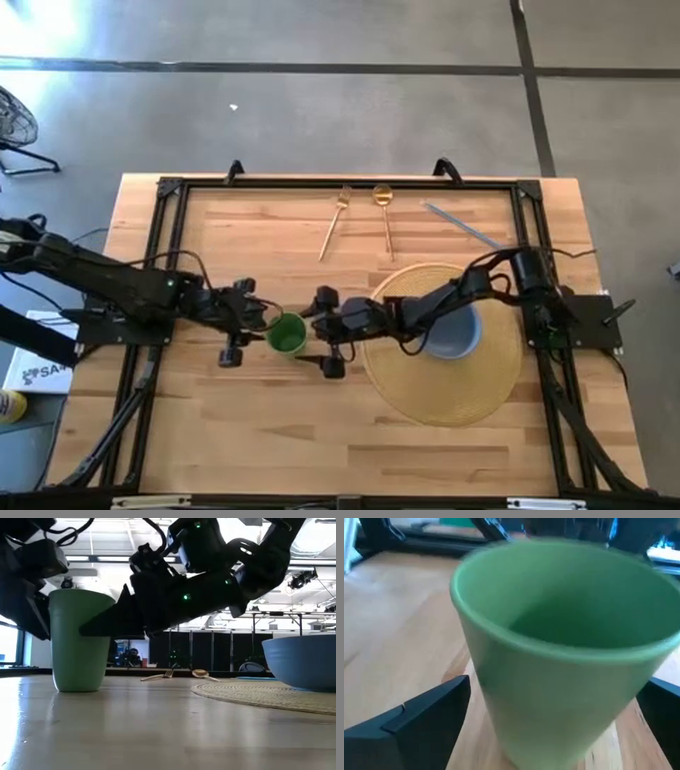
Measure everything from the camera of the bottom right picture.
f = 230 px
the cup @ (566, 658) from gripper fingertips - 0.055 m
